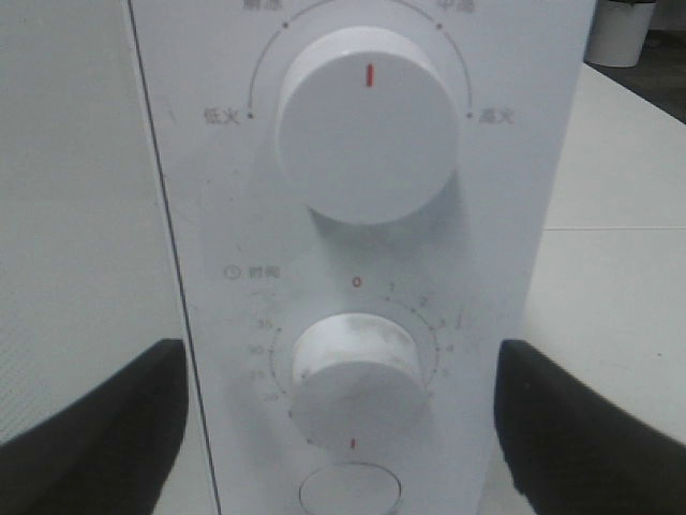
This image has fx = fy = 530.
Q1. If a banner gradually covered the image from the bottom up, which of the round door button located at (351, 493) or the power knob would be hidden first? Return JSON.
A1. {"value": "the round door button"}

Q2. With a depth crop keeping only points closer than some threshold, which of the round door button located at (351, 493) or the power knob could be kept while the other is removed? Return JSON.
A2. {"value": "the power knob"}

Q3. Suppose a depth sensor read the round door button located at (351, 493) as exactly as far away as the power knob, and the reading for the power knob was accurate. Was the reading for the round door button located at (351, 493) too low or too high? Return JSON.
A3. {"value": "too low"}

